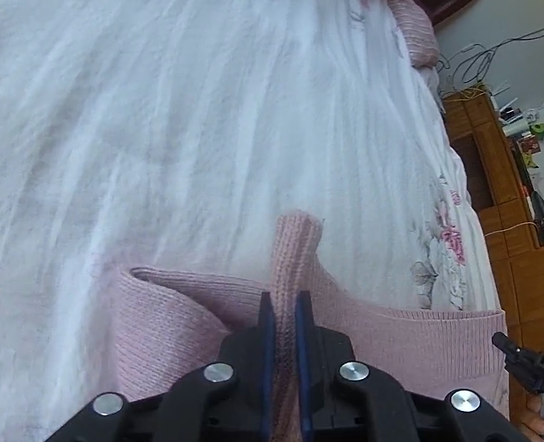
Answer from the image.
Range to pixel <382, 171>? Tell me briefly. The depth is 424 mm.
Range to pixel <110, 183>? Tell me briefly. The depth is 172 mm.
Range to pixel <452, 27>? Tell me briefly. The depth is 1684 mm.
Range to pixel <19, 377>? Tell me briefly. The depth is 112 mm.
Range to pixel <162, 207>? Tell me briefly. The depth is 194 mm.
